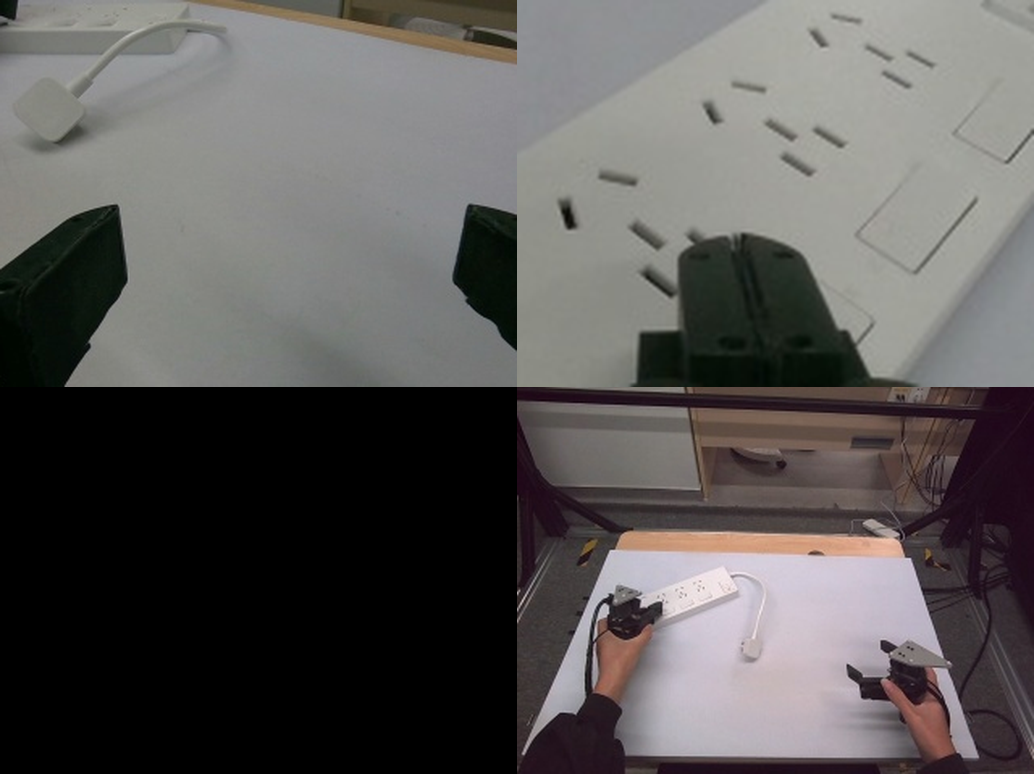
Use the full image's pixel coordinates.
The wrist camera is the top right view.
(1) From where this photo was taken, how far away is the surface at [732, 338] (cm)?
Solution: The camera is 8 cm from the surface at [732, 338].
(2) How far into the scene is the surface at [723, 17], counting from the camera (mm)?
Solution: 229 mm.
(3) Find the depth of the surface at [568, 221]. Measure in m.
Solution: 0.13 m or so.
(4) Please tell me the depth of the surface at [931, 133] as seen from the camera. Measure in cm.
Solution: Somewhere near 17 cm.
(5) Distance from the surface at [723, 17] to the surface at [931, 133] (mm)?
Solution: About 92 mm apart.
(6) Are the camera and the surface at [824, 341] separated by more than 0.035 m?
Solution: yes
